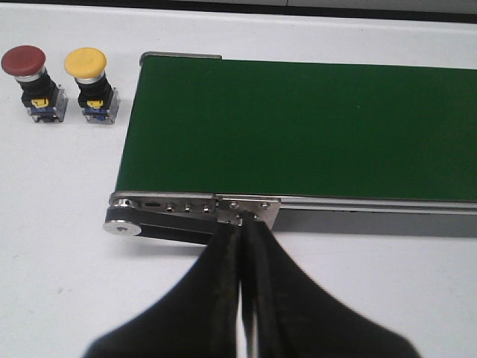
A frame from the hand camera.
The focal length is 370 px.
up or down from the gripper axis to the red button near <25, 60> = up
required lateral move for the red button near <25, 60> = left
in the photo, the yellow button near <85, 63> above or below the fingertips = above
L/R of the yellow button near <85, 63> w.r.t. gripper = left
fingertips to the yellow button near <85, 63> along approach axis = 26.0 centimeters
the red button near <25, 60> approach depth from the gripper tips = 25.9 centimeters
